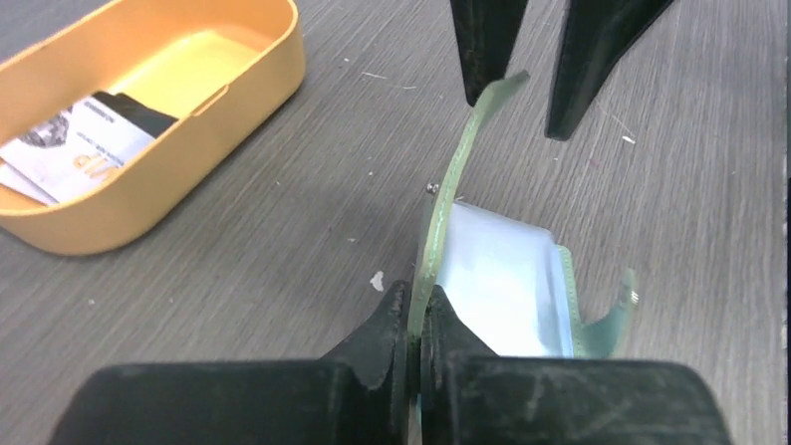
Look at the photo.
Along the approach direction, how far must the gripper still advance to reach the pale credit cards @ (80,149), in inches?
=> Around 3.9 inches forward.
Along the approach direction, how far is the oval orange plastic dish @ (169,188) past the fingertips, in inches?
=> Approximately 2.8 inches.
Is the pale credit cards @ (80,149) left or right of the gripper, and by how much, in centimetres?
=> Roughly 17.7 centimetres to the left for the pale credit cards @ (80,149).
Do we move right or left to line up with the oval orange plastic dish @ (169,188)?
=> For the oval orange plastic dish @ (169,188), it's left.
